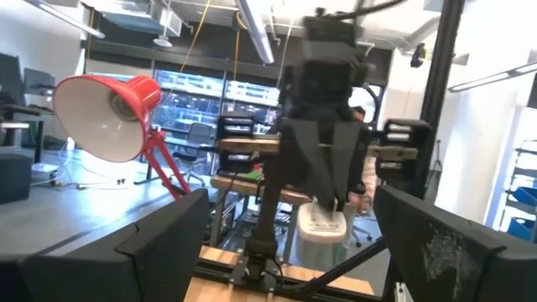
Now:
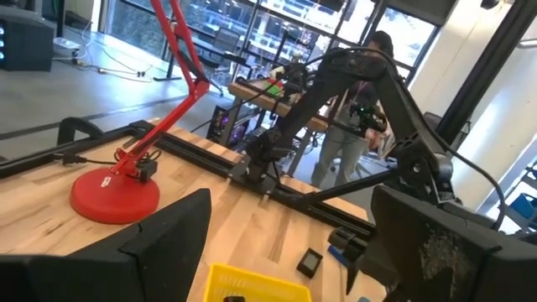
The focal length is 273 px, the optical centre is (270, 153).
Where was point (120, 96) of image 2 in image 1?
[102, 209]
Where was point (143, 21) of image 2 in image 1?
hidden
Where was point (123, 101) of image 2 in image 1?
[106, 214]
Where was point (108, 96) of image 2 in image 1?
[90, 211]
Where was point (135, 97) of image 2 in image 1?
[117, 206]
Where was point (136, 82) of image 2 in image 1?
[117, 191]
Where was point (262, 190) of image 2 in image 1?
[265, 288]
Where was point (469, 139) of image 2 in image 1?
[444, 176]
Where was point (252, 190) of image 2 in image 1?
[256, 290]
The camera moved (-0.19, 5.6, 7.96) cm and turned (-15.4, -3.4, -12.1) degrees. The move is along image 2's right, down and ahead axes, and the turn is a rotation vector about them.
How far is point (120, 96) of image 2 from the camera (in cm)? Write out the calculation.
In image 1: (102, 209)
Lens distortion: small
With the camera's turn undone = (102, 209) rotated by (15.4, 3.4, 12.1) degrees = (124, 101)
Parallax in y = 101 - 96 = 5 px, too small to triangulate
Depth by eye ≈ 347.3 cm
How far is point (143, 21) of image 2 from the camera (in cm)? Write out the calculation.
In image 1: hidden, so can't triangulate
Depth by eye ≈ 490.7 cm
